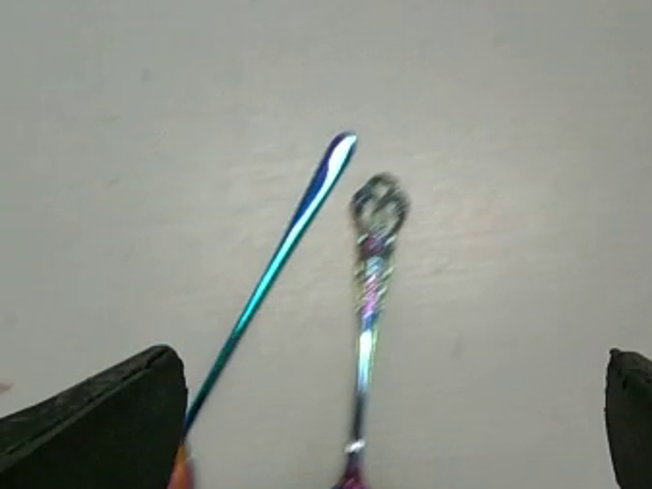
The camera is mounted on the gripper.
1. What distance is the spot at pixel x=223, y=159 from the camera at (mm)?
358 mm
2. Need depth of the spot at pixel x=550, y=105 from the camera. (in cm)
36.1 cm
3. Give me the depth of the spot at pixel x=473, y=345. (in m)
0.342 m
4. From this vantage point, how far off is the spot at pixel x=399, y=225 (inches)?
13.8 in
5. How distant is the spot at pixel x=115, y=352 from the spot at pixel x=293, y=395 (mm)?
80 mm
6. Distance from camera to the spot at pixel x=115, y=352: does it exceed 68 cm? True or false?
false
